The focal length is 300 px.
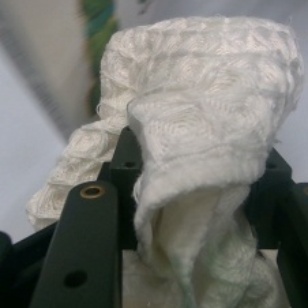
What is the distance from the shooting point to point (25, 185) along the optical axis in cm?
18.5

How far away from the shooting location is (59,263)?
5.5 cm

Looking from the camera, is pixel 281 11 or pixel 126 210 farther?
pixel 281 11

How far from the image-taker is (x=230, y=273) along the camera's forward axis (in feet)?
0.259

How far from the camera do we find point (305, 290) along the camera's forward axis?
0.064 m

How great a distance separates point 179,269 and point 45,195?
6.3 centimetres

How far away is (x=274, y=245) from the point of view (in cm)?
8.4

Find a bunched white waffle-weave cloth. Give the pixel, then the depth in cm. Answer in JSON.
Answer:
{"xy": [207, 116], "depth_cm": 7.5}

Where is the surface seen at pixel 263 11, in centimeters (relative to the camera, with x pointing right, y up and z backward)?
(9.2, 11.9, -24.1)

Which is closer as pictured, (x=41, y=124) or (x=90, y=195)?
(x=90, y=195)

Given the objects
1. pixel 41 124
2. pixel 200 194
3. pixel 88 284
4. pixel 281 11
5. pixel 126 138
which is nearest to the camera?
pixel 88 284

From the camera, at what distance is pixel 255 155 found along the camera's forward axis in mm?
74

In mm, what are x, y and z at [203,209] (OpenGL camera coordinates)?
(12, -14, -73)

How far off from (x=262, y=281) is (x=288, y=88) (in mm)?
58

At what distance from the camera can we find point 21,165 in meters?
0.191

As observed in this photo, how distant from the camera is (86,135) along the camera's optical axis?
127 mm

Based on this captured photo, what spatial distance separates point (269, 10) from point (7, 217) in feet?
0.819

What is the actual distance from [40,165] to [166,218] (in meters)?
0.136
